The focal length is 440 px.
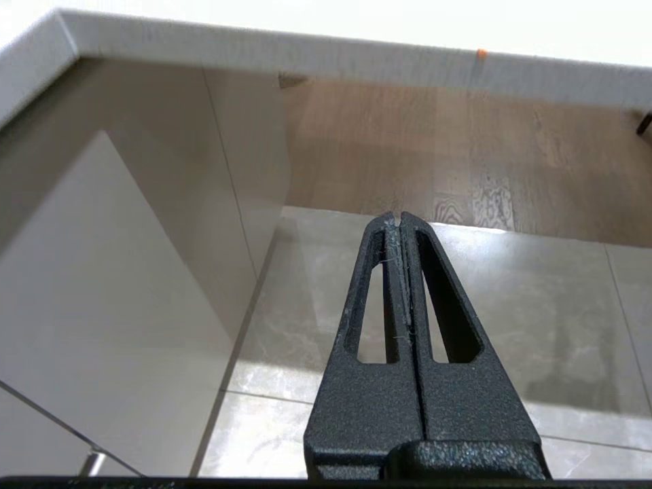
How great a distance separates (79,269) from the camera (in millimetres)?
461

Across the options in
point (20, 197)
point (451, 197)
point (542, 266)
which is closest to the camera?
point (20, 197)

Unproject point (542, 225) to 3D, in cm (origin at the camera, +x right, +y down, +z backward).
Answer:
(69.1, -6.2, -136.9)

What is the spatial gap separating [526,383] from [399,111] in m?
1.187

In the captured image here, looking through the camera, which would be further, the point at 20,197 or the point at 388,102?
the point at 388,102

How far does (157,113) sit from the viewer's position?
55.8 cm

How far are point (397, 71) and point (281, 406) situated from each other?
2.783 ft

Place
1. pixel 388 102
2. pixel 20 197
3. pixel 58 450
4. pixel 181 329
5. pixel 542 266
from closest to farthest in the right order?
1. pixel 20 197
2. pixel 58 450
3. pixel 181 329
4. pixel 542 266
5. pixel 388 102

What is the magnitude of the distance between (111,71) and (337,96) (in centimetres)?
151.7

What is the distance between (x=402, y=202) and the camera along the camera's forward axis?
1442mm

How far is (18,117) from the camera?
36.2cm

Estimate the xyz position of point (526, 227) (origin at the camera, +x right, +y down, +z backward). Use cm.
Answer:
(63.5, -5.5, -136.6)

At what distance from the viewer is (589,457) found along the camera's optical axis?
914 millimetres

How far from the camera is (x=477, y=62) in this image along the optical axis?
33.7cm

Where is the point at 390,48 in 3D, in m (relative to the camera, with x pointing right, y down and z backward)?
(0.050, -0.152, -0.343)

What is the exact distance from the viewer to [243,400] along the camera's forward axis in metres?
1.032

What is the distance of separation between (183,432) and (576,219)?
1.277 metres

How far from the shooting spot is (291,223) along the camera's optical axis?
1.392m

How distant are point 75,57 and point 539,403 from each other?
3.510 ft

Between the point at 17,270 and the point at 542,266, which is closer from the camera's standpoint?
the point at 17,270

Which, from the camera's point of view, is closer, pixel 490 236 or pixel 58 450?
pixel 58 450

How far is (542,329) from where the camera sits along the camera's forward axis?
1.123 m

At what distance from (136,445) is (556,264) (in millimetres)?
1154
